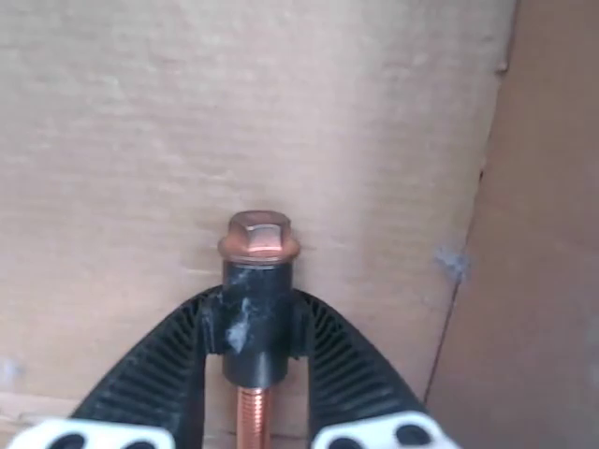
**For this image, is the held sleeve at 254,313 less than 0.2m away from the camera?**
Yes

**I'd like the distance from the camera to the spot at 265,311. No need to be exact.**
Looks like 0.11m.

**depth from camera for the box at 141,112
No need to be exact.**
That's 0.12m.

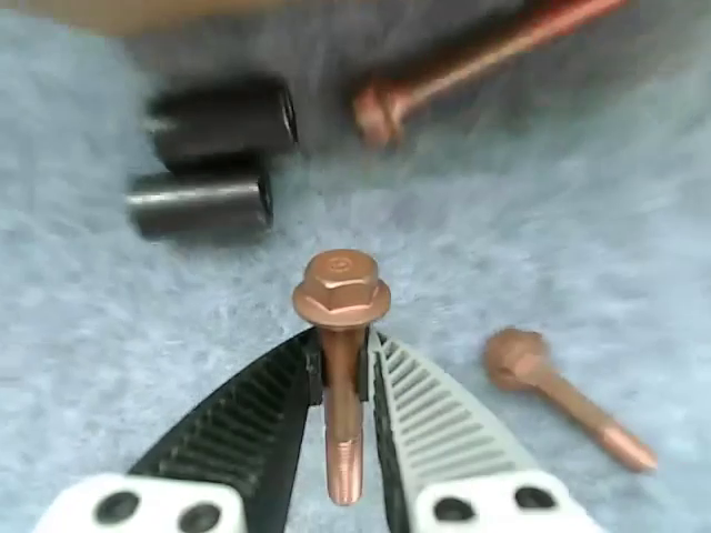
**For this image, is the spot at 420,274 less than 0.073m away from the camera?**
No

**I'd like the distance from the camera to the copper bolt at 341,291. No need to be exact.**
Looks like 0.10m.

**depth from camera for the spot at 186,470
No need to be exact.**
That's 0.08m.

